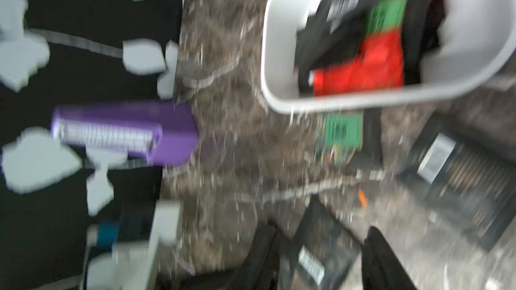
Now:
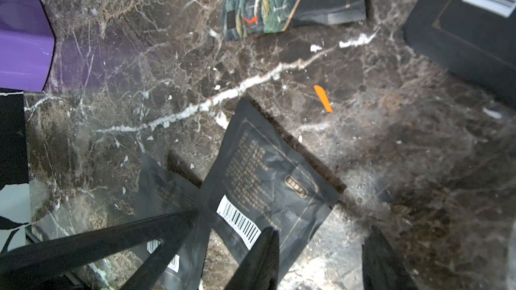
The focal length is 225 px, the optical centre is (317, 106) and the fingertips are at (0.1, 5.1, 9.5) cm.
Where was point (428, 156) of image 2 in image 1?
[409, 233]
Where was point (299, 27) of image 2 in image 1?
[351, 165]
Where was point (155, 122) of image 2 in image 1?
[266, 199]
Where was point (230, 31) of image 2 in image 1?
[317, 162]
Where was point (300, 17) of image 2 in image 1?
[352, 163]
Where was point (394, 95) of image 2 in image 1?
[393, 203]
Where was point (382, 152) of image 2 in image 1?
[390, 230]
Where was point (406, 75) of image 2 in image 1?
[398, 195]
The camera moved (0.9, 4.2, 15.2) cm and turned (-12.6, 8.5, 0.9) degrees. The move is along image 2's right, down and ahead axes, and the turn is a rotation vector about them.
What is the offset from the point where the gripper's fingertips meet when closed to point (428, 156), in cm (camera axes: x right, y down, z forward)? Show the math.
Same point in image 1: (409, 233)
Lens distortion: small
Corrected for the turn = (409, 233) rotated by (12.6, -8.5, -0.9) degrees = (367, 169)
Disparity in x = 367 - 428 = -61 px
Pixels from centre = 367 - 317 = 50 px
Depth = (focal length * move right - pixels from centre * move ahead) / disparity = (225 * 0.9 - 50 * 15.2) / (-61) = (202.5 - 760) / (-61) = -557.5 / (-61) = 9.1 cm
Right of the camera = (x - centre x) * depth / focal length = (428 - 317) * 9.1 / 225 = 4.5 cm
Down from the camera = (y - centre y) * depth / focal length = (156 - 106) * 9.1 / 225 = 2.0 cm
From the fingertips = (right, down, depth) - fingertips = (4.5, 2.0, 9.1) - (0.1, 5.1, 9.5) = (4.4, -3.1, -0.4) cm
Would the fingertips close on that exact spot? no
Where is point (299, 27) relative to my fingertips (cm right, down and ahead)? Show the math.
Same point in image 1: (351, 165)
Lens distortion: small, but non-square pixels can throw off triangulation
Depth by eye: about 11.8 cm
Right of the camera: about -0.9 cm
Down from the camera: about -3.8 cm
From the fingertips = (right, down, depth) - fingertips = (-0.9, -3.8, 11.8) - (0.1, 5.1, 9.5) = (-1.0, -8.9, 2.3) cm
Would the fingertips close on that exact spot? no
